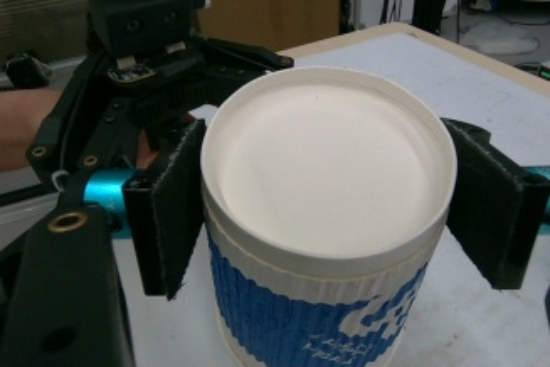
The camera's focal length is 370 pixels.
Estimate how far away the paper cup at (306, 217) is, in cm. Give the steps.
Real size ≈ 5.1 cm
Opposite edges: (207, 217), (444, 217)
Size in pixels = 444 - 207 = 237 px
Depth = focal length × real size / size in pixels = 370 × 5.1 / 237 = 8.0 cm
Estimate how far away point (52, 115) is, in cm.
15.8
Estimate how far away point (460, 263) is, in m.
0.264
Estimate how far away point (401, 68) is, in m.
0.516
